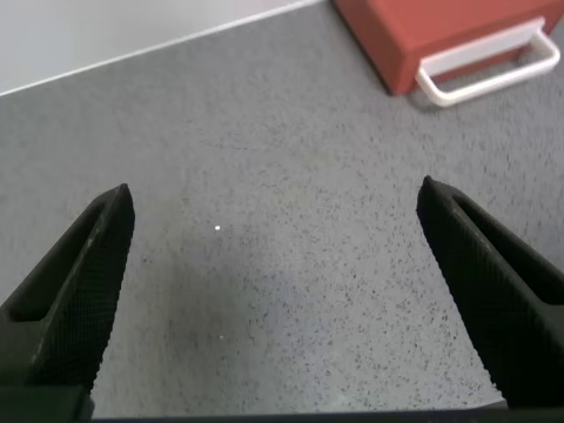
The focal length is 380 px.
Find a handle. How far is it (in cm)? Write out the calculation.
Position in the image: (494, 45)
Opposite edges: (421, 87), (552, 42)
Span in the image = √((552 - 421)² + (87 - 42)²) = 139 px
True span ≈ 15.3 cm
Depth = focal length · true span / span in the image = 380 · 15.3 / 139 = 41.8 cm
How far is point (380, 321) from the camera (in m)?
0.369
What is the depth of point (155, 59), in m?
0.569
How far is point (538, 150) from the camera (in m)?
0.421
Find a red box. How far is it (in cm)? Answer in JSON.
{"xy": [404, 29], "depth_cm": 42.0}
